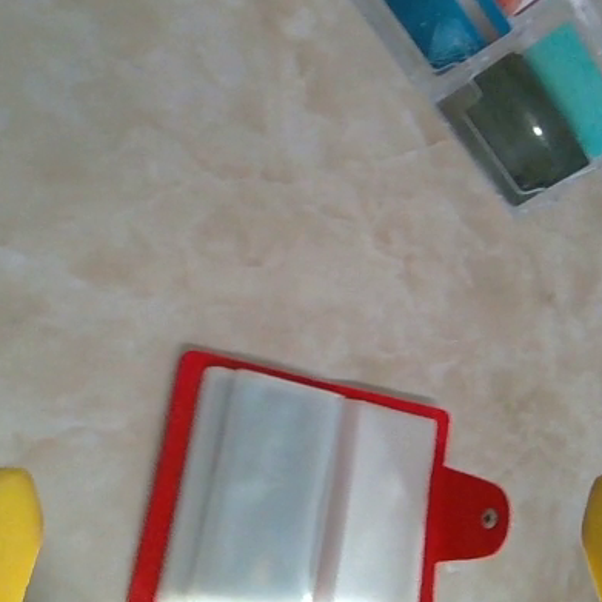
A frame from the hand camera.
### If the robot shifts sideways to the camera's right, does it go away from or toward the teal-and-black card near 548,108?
toward

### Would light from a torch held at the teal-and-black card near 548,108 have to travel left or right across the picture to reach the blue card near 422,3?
left

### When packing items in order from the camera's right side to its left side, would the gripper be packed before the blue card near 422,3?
no

